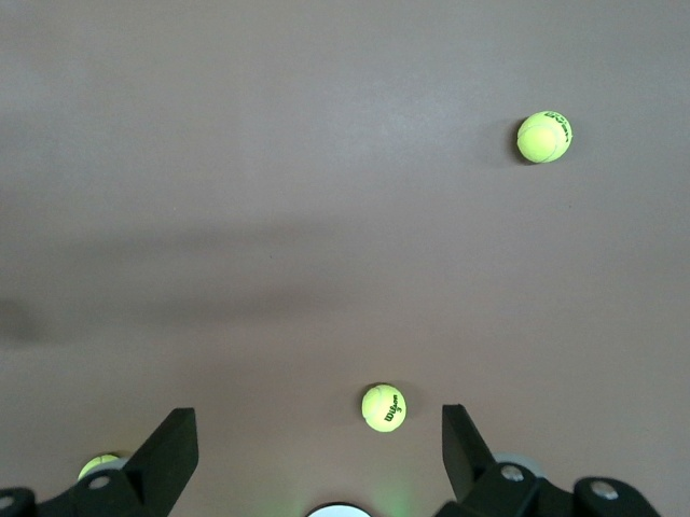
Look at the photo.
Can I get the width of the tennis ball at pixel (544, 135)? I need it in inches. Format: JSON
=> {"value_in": 2.5}
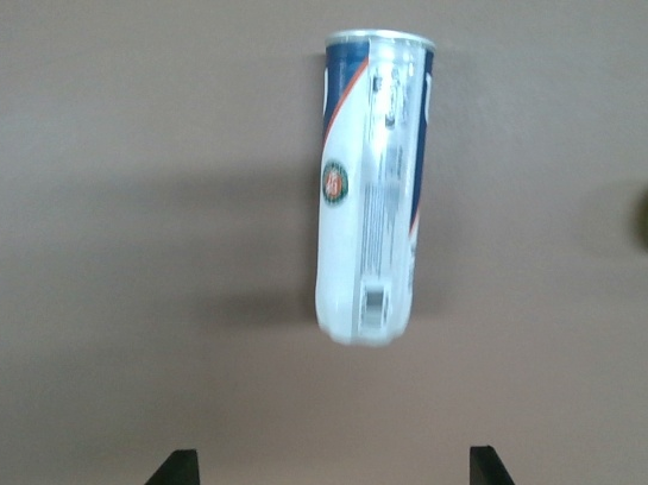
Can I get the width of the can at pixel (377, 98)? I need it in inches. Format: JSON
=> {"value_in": 2.6}
